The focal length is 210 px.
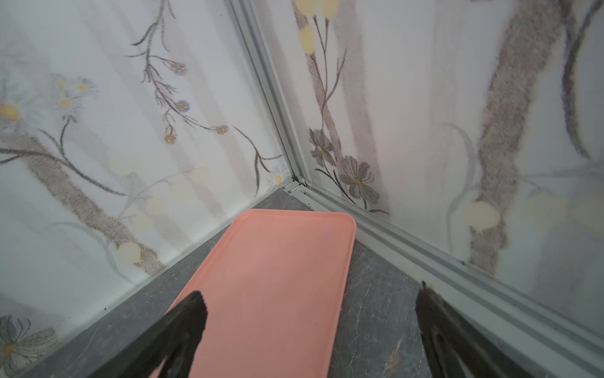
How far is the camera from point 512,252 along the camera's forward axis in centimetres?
25.9

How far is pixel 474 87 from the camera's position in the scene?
0.203 m

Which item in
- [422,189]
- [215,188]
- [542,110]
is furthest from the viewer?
[215,188]

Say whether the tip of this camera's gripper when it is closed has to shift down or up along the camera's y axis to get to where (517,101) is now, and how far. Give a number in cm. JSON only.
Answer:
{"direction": "up", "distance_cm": 11.6}

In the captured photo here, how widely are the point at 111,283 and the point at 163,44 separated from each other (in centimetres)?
43.8

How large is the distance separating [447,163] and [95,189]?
1.840 ft

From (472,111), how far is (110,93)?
0.521m

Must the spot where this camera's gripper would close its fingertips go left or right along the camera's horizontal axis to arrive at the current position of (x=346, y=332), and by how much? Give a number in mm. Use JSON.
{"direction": "right", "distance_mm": 45}

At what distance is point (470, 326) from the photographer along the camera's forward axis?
74 millimetres

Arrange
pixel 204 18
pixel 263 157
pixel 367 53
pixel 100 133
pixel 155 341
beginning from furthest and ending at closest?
1. pixel 263 157
2. pixel 204 18
3. pixel 100 133
4. pixel 367 53
5. pixel 155 341

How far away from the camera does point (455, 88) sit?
0.216m

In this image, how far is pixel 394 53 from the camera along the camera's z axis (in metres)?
0.244

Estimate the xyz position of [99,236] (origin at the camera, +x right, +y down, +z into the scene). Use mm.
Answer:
(-390, 94, 392)

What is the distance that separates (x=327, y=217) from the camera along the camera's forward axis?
1.310 ft

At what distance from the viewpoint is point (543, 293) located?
0.255 metres

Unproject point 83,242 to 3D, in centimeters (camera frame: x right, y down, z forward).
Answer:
(-40.8, 10.2, 38.2)

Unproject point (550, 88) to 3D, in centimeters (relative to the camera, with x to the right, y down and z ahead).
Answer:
(18.9, -6.8, 16.7)

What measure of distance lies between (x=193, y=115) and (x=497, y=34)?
1.544 ft

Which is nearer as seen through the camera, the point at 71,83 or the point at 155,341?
the point at 155,341

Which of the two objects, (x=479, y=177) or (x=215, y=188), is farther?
(x=215, y=188)

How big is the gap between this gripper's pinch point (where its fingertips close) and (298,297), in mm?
237

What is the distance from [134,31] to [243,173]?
30.5 cm

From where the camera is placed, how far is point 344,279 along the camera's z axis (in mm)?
302

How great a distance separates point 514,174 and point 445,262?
16.2 cm

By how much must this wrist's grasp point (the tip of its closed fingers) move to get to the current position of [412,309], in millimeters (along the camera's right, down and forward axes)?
(123, 93, 161)

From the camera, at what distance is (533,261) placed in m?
0.247

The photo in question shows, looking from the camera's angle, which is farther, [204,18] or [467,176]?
[204,18]
